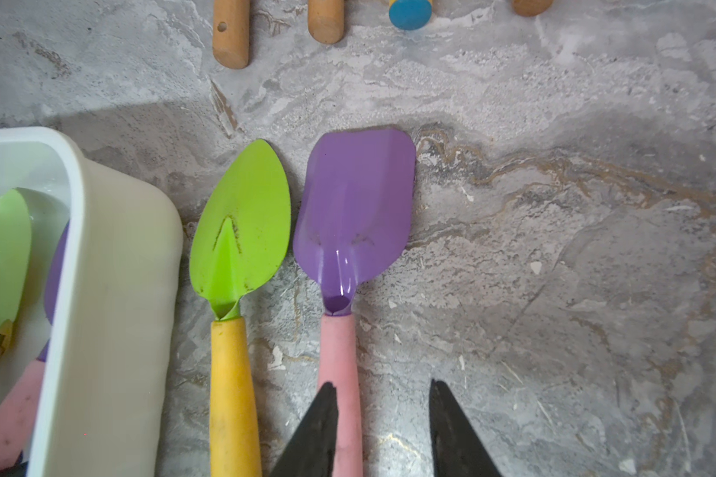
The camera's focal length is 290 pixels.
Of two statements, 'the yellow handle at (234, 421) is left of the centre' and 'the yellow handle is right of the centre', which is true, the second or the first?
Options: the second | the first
the first
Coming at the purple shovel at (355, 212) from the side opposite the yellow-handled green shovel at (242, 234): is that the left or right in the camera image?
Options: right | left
right
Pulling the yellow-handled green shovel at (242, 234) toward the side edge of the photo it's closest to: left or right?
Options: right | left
left
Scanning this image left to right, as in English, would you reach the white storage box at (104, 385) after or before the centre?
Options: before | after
before
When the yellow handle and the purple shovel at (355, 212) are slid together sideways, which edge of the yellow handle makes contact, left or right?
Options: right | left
right
